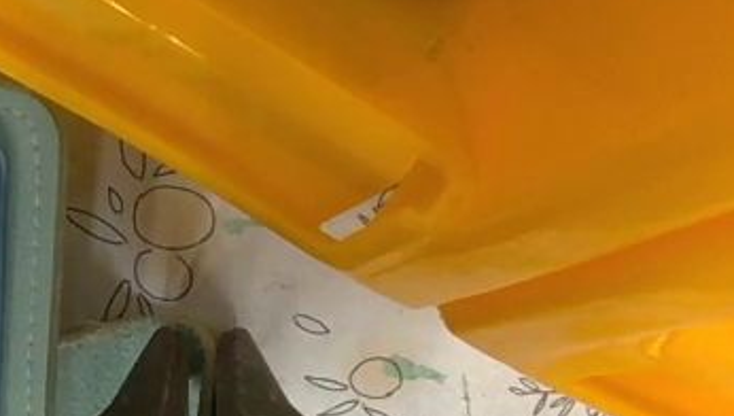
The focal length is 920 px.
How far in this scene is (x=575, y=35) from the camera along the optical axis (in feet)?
0.301

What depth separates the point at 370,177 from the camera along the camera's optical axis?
96 mm

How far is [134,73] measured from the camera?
94 mm

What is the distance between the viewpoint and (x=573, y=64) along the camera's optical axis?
8.8 centimetres

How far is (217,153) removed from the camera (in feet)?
0.334

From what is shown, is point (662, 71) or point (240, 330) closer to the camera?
point (662, 71)

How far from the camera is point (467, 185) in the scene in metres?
0.092

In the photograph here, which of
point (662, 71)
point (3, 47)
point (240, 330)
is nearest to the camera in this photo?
point (662, 71)

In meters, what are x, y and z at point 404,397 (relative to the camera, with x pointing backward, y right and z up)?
(-0.156, 0.006, -0.032)

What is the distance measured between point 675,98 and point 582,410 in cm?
9.8

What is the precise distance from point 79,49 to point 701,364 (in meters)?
0.073

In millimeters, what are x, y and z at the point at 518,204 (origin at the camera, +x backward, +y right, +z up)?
(-87, 13, 0)

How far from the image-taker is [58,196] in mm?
129

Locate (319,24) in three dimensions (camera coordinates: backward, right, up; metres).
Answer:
(-0.098, -0.005, 0.019)

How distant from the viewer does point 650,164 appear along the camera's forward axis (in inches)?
2.88

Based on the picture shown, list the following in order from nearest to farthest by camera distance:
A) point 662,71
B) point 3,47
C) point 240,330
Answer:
point 662,71 < point 3,47 < point 240,330

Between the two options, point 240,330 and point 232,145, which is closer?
point 232,145

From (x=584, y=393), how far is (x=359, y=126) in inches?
1.83

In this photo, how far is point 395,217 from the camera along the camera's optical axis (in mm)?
96

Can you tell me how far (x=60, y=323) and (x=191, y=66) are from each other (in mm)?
72

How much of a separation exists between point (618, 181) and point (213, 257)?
0.267ft

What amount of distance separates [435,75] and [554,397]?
0.241 feet
